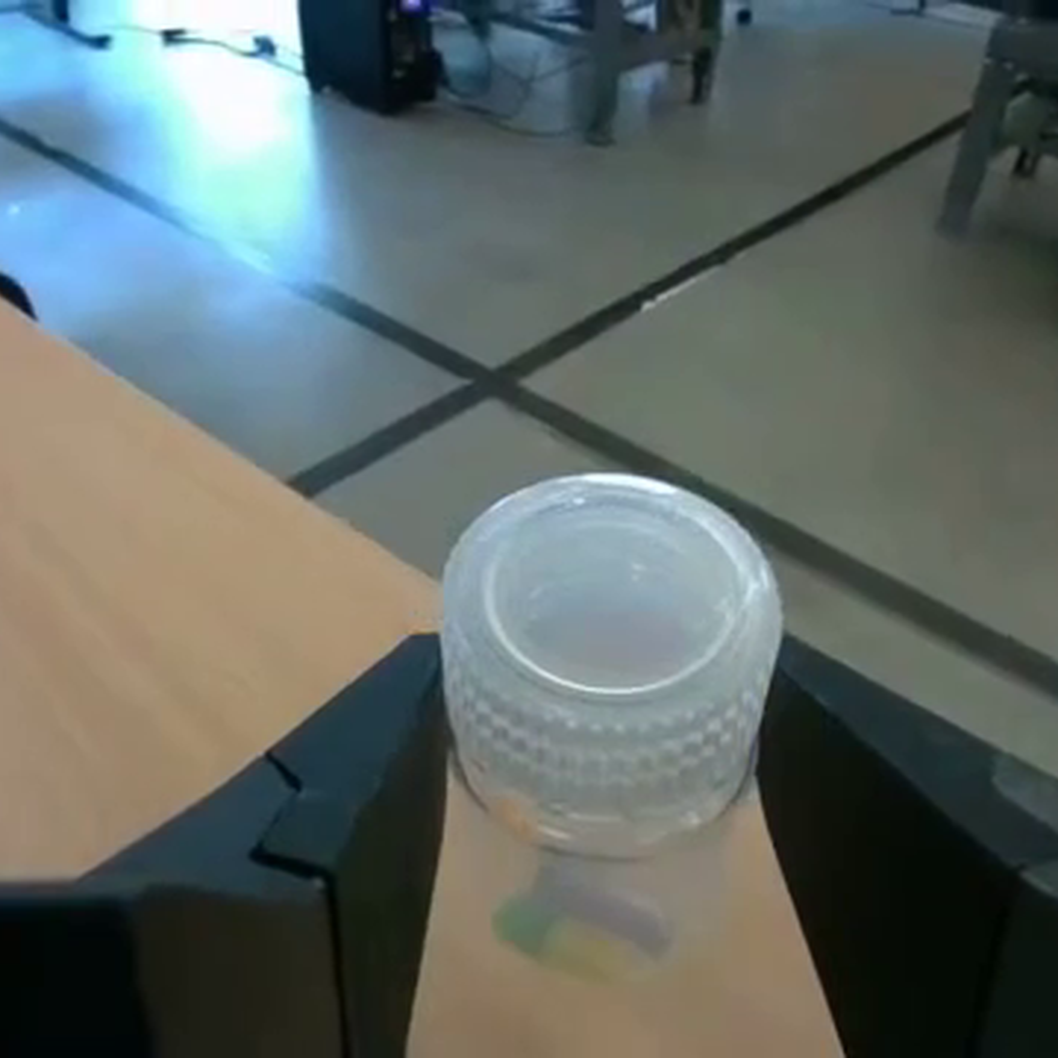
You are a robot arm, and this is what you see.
Let's figure out how wide the ribbed whitish cap located at [612, 592] is.
A: 1.1 inches B: 0.6 inches
Answer: A
depth of the ribbed whitish cap located at [612, 592]
A: 10.6 inches B: 3.1 inches C: 1.7 inches D: 5.7 inches
Answer: B
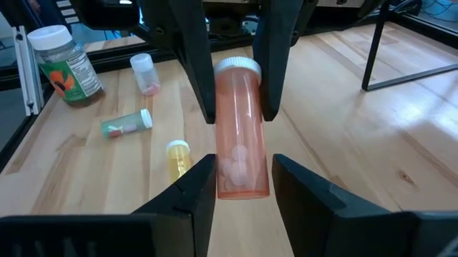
Let's figure out how wide the orange-green label located at [70, 74] is.
A: 2.4 inches B: 1.0 inches C: 1.6 inches D: 3.7 inches
Answer: A
depth of the orange-green label located at [70, 74]
A: 84.8 inches B: 45.8 inches C: 24.7 inches D: 13.4 inches
Answer: D
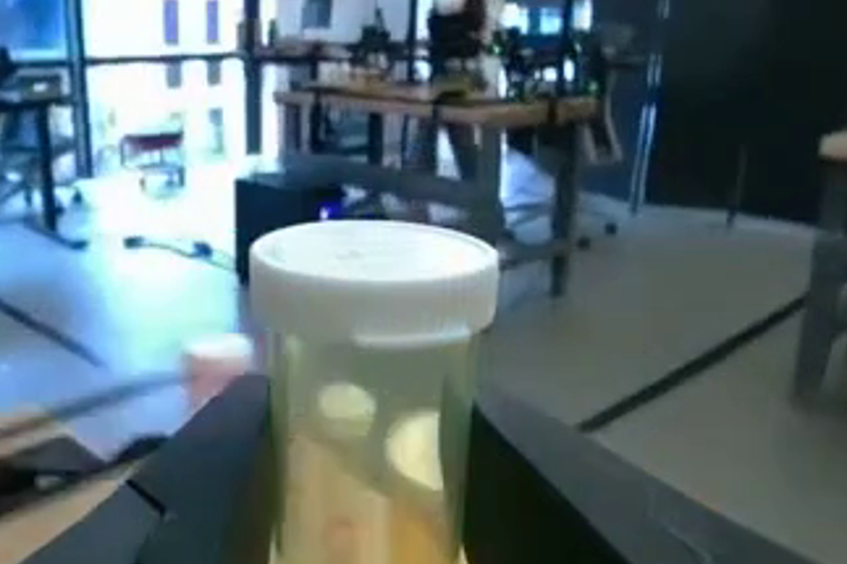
Let's figure out how wide the white cap located at [355, 282] is.
A: 1.0 inches B: 2.0 inches
Answer: A
depth of the white cap located at [355, 282]
A: 5.9 inches B: 10.2 inches C: 3.4 inches
Answer: C
